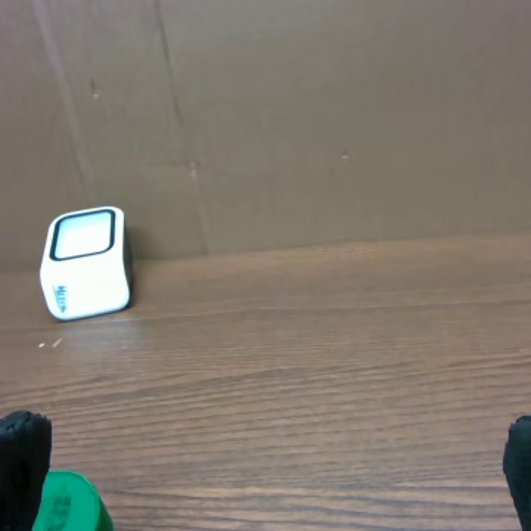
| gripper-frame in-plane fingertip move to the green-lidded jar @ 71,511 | 90 mm left; 112 mm down |
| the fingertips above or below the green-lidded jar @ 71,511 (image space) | above |
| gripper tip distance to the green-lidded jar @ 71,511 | 160 mm |
